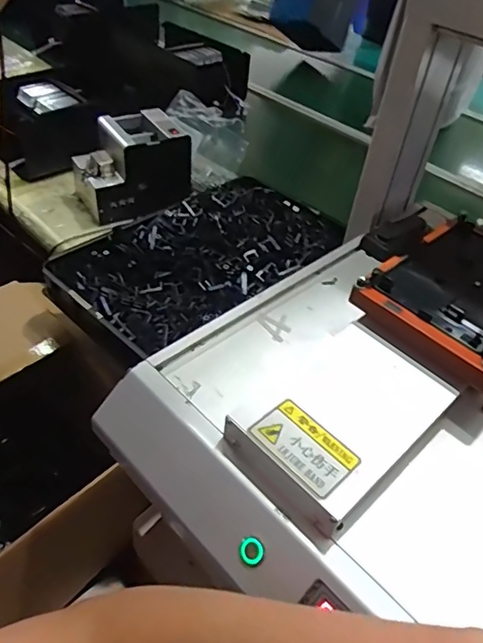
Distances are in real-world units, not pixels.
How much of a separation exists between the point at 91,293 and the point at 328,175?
123.8 cm

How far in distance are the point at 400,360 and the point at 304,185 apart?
1391mm

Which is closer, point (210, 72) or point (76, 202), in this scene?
point (76, 202)

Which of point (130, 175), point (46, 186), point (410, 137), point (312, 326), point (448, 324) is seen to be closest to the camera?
point (448, 324)

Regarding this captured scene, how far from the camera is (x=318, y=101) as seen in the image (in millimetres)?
1860

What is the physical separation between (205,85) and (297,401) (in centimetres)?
115.1

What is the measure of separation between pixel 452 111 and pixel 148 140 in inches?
36.84

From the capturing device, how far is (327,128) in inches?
66.98

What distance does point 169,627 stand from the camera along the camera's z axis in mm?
291

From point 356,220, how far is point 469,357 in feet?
0.975

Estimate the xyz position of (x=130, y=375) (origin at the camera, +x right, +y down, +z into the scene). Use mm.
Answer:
(-105, 51, 492)

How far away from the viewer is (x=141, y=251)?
819 millimetres

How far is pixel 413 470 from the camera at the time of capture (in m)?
0.446

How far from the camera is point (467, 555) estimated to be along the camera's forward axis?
412 mm

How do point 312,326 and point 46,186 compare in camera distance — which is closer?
point 312,326

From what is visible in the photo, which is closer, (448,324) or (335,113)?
(448,324)

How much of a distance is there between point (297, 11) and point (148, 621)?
67.39 inches

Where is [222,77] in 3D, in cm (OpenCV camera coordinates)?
(-5.1, -67.6, 141.5)

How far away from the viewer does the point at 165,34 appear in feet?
5.463

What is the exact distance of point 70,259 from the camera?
0.774m

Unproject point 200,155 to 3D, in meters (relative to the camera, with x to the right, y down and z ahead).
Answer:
(-0.082, -0.333, 1.030)

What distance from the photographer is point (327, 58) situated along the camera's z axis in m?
1.842

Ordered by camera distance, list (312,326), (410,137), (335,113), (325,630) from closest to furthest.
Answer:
(325,630) < (312,326) < (410,137) < (335,113)
